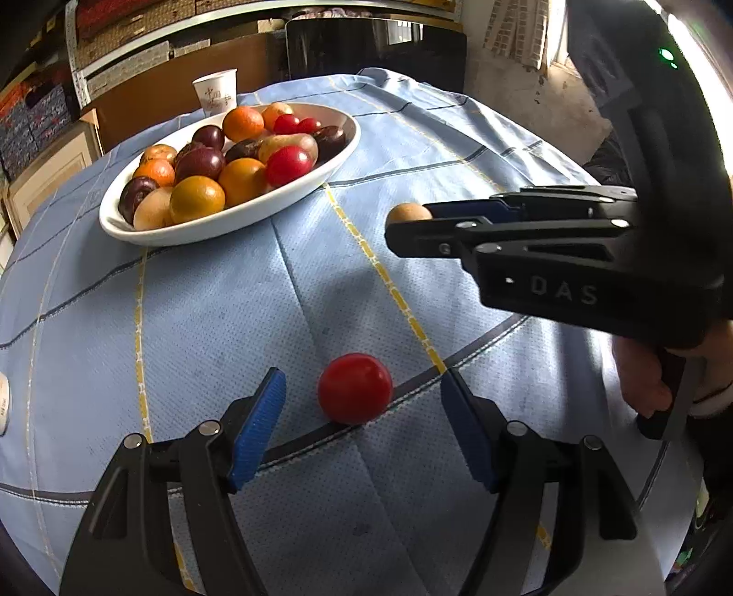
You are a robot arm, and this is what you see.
Q: If this picture were projected onto a translucent screen, which side would the white plate located at x=217, y=224 be on for someone watching from behind it: left or right?
A: Right.
Q: Assuming they are the same real size, which would fill more of this camera's frame, the red tomato located at x=355, y=385 or the white paper cup?
A: The red tomato.
Q: If one sentence says the white paper cup is not left of centre and another says the white paper cup is not right of centre, which sentence is correct, the second or the first?
A: The second.
Q: Suppose the white plate located at x=217, y=224 gets nudged to the right in the picture; would it end up more centred?
A: Yes.
Q: If a fog effect that thickens with distance were added to this image, which of the white paper cup or the red tomato located at x=355, y=385 would look more washed out?
A: The white paper cup.
Q: Measured horizontally, which is nearer the left border of the photo: the red tomato located at x=355, y=385 or the white paper cup?
A: The white paper cup.
